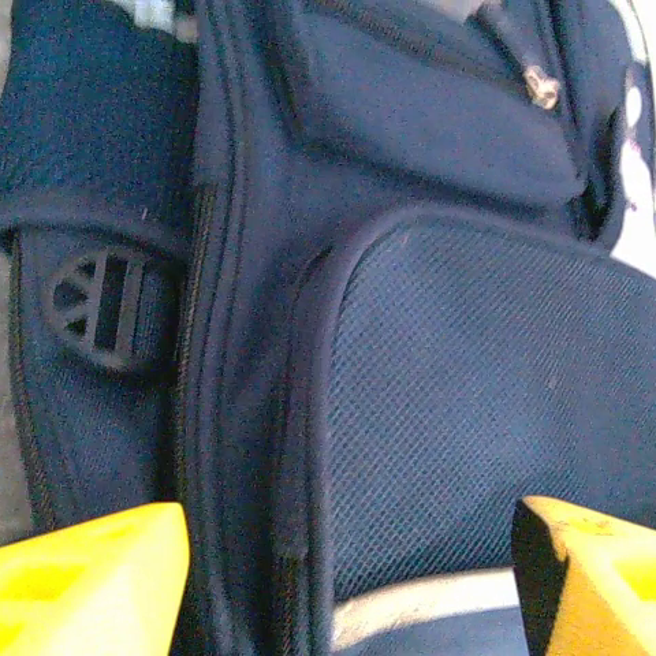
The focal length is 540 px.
Which way must the camera pan, right or left, for the bag at (439, 327) to arrive at the middle of the frame?
=> Right
Someone sees this photo directly on a screen. Which half, left or right, should they look at to find the part of the bag at (439, 327)?
=> Right
